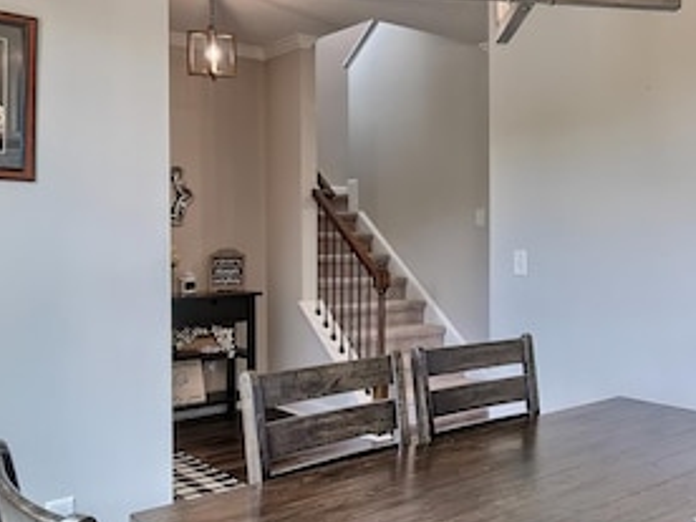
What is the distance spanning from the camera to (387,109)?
6.77 meters

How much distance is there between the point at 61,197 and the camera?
2.71m

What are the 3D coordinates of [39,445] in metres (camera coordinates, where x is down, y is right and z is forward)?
(0.57, -0.94, 2.71)

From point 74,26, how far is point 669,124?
7.38ft

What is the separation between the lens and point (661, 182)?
3.00 m

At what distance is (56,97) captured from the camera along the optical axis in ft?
8.81

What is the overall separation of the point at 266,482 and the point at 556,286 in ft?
7.05

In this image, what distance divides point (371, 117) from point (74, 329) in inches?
183

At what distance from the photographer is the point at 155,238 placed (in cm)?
291

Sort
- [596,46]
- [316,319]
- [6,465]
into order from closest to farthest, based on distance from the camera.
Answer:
[6,465] < [596,46] < [316,319]

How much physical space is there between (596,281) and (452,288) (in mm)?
2676

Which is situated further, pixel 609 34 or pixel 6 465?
pixel 609 34

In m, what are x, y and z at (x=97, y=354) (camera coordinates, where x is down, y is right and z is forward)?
(0.30, -0.81, 2.81)

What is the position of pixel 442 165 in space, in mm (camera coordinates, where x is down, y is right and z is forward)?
(-776, 777, 6030)

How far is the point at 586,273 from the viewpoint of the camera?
336 centimetres

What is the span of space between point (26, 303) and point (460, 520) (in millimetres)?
1752

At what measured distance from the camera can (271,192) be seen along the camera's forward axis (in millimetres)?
6043

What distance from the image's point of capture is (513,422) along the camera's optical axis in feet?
7.05

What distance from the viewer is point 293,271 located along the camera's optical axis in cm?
577

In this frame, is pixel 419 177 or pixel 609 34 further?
pixel 419 177

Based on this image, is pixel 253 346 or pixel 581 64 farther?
pixel 253 346

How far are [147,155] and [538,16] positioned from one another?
1932mm

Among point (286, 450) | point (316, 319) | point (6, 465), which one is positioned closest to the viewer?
point (6, 465)
